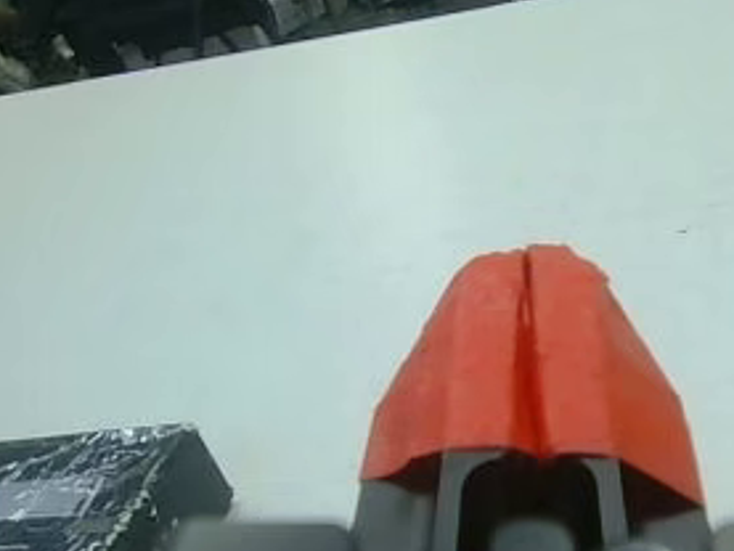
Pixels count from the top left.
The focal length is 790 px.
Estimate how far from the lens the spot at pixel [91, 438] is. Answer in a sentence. The depth is 219 mm.
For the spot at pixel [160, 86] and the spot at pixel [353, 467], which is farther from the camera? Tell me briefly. Looks like the spot at pixel [160, 86].
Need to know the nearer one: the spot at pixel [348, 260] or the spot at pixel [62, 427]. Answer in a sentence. It's the spot at pixel [62, 427].
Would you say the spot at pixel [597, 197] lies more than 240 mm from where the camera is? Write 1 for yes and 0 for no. 1
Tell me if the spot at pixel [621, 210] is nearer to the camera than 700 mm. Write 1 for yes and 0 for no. 1
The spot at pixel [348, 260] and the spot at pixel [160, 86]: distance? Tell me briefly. roughly 434 mm
